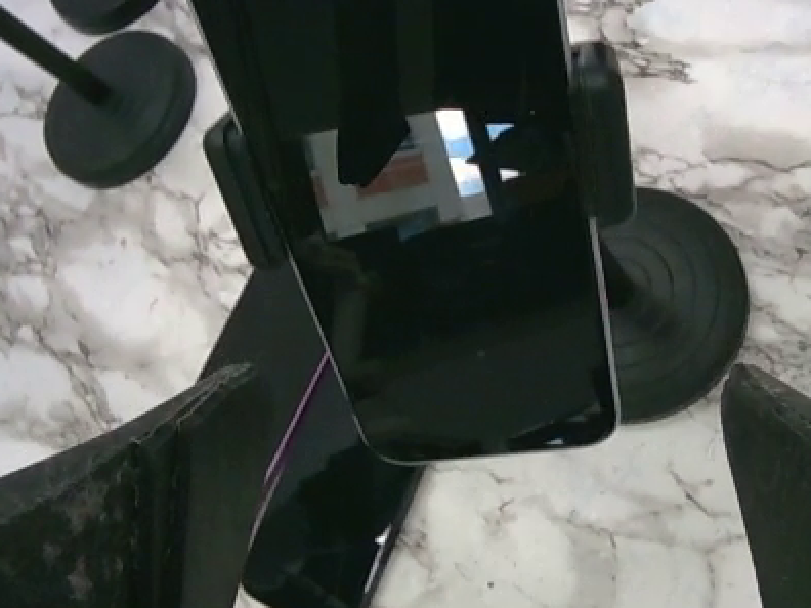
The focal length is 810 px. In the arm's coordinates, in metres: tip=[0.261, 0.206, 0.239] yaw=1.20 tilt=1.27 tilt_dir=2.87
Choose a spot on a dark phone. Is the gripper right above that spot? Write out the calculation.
Dark phone: at (334, 518)
Where the gripper would land: (593, 454)
Offset right in the image: about -0.163 m
Offset up in the image: about 0.003 m
Image right, in the arm's axes = (cos(yaw), sin(yaw)) = (cos(1.20), sin(1.20)) = (0.362, 0.932)
Image up, in the arm's axes = (-sin(yaw), cos(yaw)) = (-0.932, 0.362)
Move = offset right * image right + offset up * image up = -0.163 * (0.362, 0.932) + 0.003 * (-0.932, 0.362) = (-0.062, -0.151) m
New position = tip + move = (0.261, 0.206) + (-0.062, -0.151) = (0.199, 0.055) m
Length of the move = sqrt((-0.062)^2 + (-0.151)^2) = 0.163 m
Lined up (within 0.02 m)? 0.163 >= 0.02, so no
